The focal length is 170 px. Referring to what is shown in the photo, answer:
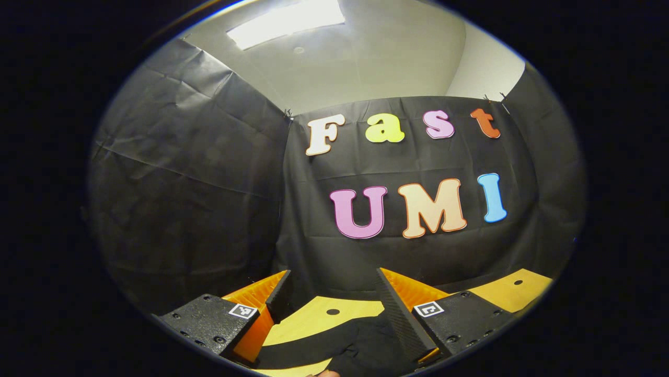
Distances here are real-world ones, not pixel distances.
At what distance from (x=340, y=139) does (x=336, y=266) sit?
83.2cm

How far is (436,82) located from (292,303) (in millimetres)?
3099

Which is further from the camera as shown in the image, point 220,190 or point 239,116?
point 239,116

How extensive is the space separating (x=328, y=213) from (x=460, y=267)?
79.4cm

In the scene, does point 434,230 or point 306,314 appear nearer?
point 306,314

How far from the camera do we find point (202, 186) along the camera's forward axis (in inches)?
18.28

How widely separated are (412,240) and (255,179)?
84.4 cm

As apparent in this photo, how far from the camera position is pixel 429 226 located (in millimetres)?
661

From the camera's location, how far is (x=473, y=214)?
584mm

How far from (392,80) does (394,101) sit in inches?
52.29

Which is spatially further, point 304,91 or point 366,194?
point 304,91

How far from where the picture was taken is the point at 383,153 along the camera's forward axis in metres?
0.83

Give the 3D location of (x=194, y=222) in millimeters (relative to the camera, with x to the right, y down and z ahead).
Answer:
(-477, 125, 404)

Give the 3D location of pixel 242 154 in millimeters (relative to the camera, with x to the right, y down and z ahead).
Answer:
(-441, -199, 696)

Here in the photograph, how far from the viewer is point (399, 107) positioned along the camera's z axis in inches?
33.75

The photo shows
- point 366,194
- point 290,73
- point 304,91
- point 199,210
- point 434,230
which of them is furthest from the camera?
point 304,91

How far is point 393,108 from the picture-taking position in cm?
87.3

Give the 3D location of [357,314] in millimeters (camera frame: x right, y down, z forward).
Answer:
(91, 541, 460)

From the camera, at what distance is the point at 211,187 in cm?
50.6

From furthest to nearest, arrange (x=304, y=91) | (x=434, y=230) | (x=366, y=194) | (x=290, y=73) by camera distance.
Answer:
(x=304, y=91)
(x=290, y=73)
(x=366, y=194)
(x=434, y=230)

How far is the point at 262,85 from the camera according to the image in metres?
1.78

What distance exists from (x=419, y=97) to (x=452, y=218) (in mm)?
870

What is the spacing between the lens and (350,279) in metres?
0.75
